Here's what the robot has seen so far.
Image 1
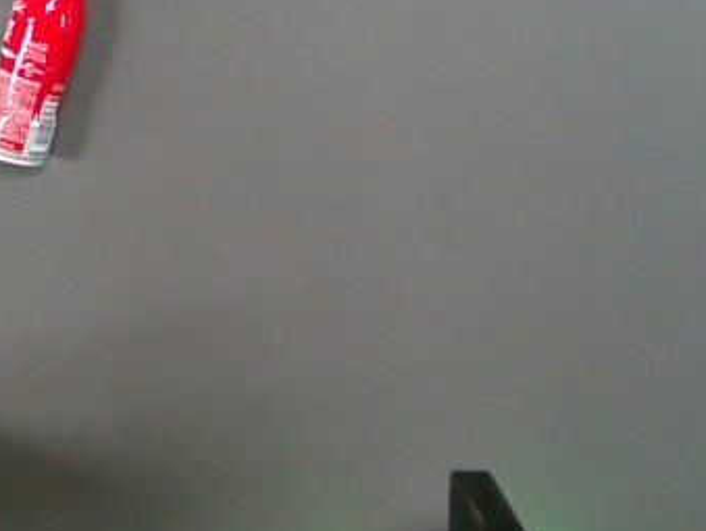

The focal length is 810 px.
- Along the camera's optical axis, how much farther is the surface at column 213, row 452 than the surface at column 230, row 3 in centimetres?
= 10.1
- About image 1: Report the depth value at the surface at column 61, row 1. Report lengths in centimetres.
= 53.8
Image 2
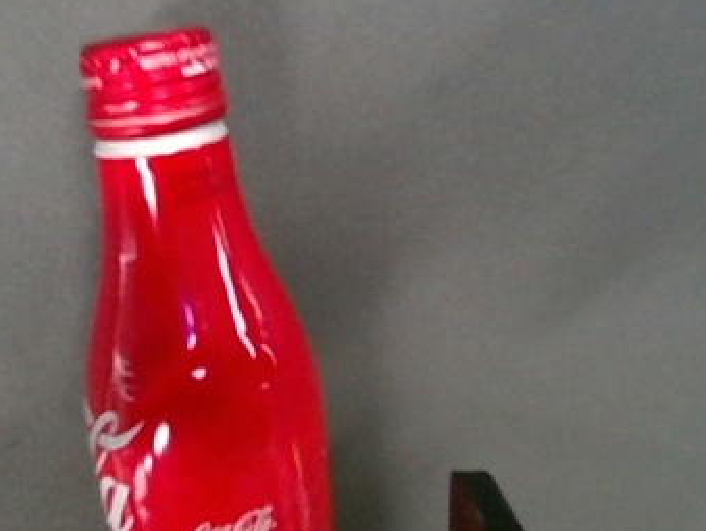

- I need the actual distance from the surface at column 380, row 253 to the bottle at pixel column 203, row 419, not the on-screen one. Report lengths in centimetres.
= 6.5
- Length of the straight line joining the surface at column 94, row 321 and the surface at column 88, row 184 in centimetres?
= 3.3
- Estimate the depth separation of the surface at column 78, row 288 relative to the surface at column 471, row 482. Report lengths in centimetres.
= 4.3
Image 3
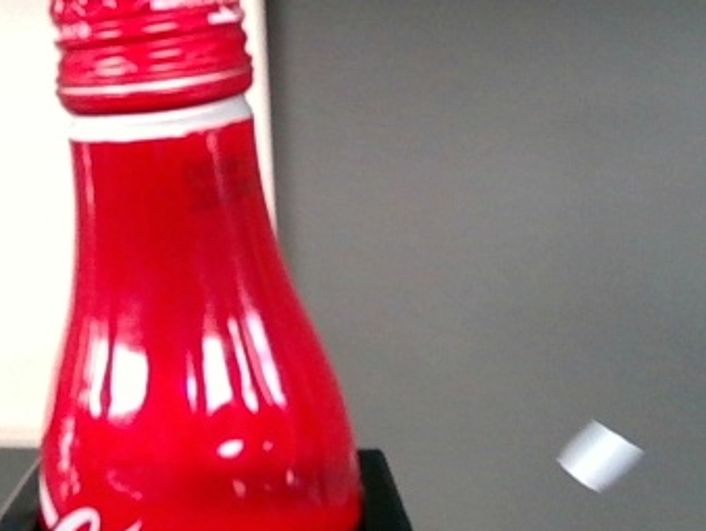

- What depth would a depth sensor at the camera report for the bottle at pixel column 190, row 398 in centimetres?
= 10.9
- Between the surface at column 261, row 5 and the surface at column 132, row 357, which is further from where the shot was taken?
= surface at column 261, row 5
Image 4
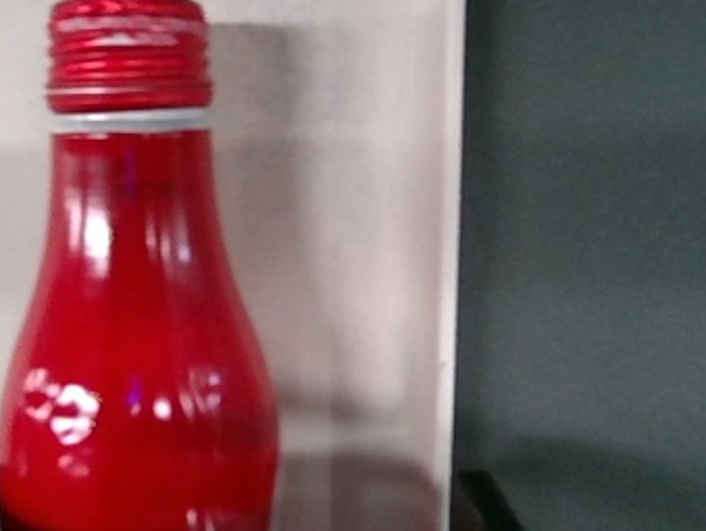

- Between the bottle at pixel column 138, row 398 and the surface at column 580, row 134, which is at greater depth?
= surface at column 580, row 134
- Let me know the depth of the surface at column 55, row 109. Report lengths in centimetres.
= 12.9
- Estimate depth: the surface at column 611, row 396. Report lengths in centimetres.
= 17.0
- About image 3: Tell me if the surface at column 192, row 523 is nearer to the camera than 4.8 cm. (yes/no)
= no
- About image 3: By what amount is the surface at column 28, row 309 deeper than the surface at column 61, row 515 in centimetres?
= 27.0
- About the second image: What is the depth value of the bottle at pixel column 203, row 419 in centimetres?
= 15.0
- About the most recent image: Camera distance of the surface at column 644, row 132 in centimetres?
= 16.0
